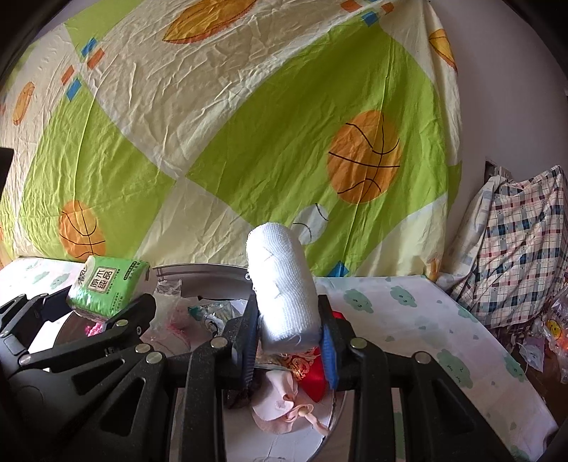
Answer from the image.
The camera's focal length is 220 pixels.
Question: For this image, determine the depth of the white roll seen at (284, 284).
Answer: 10.7 cm

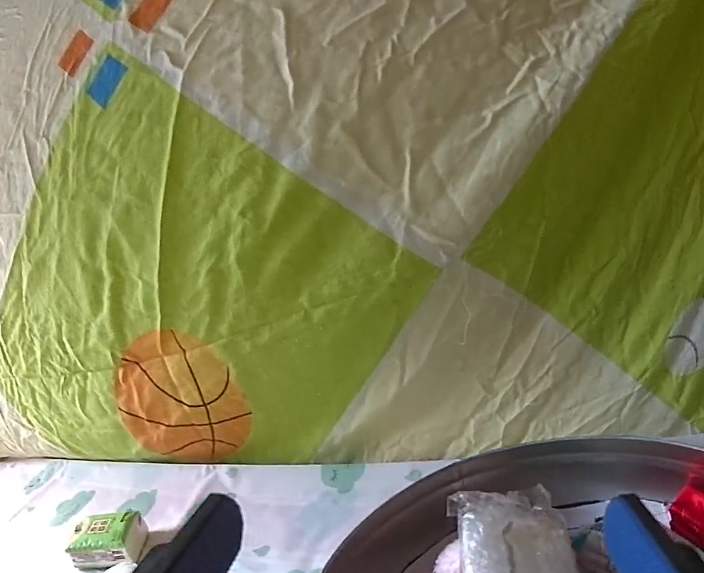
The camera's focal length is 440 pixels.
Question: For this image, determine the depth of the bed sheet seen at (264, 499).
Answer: 33.9 cm

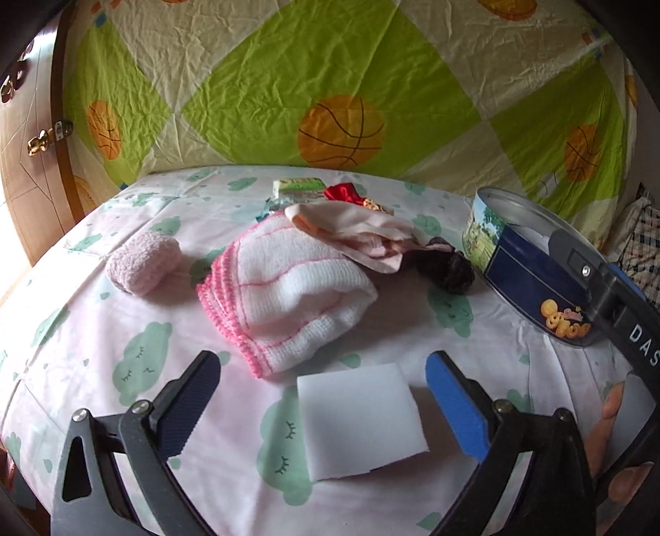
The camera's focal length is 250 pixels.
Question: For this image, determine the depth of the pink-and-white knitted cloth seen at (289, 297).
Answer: 15.8 cm

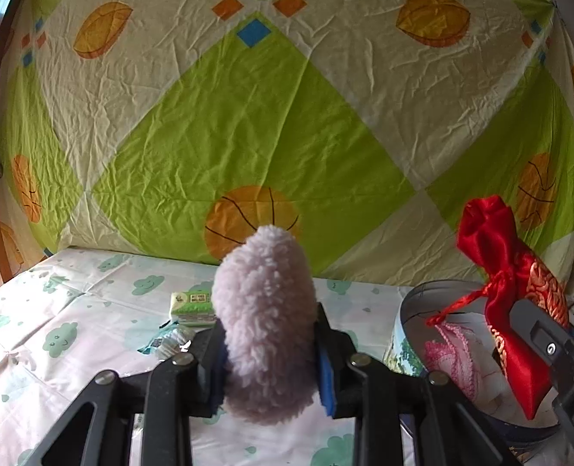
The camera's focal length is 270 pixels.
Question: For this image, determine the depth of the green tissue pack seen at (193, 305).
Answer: 29.5 cm

